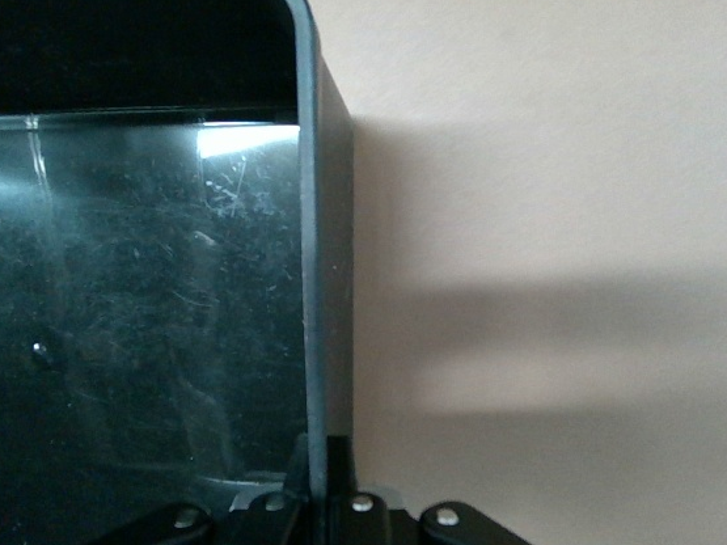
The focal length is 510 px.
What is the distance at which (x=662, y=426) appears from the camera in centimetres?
21.4

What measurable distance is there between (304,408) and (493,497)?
0.314 ft

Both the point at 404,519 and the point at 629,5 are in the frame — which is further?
the point at 629,5

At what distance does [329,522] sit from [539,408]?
13.2 cm

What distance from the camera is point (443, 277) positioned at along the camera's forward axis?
22.4cm

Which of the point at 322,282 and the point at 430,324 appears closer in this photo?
the point at 322,282

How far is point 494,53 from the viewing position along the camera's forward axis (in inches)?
8.40

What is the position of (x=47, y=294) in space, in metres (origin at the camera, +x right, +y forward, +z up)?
(-0.152, 0.243, -0.010)

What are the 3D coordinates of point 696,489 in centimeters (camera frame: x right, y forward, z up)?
(14.3, 21.4, -9.4)

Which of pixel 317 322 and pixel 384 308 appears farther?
pixel 384 308

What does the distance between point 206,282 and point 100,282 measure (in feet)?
0.17

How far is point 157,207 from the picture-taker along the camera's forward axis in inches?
8.97

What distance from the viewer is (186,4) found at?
11.5 cm

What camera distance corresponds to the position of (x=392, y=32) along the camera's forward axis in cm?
21.9

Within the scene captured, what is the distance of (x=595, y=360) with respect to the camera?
0.711 feet

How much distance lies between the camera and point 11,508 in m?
0.27

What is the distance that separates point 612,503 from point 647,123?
16.4 centimetres

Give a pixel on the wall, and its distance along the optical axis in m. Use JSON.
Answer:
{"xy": [316, 267], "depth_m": 0.114}
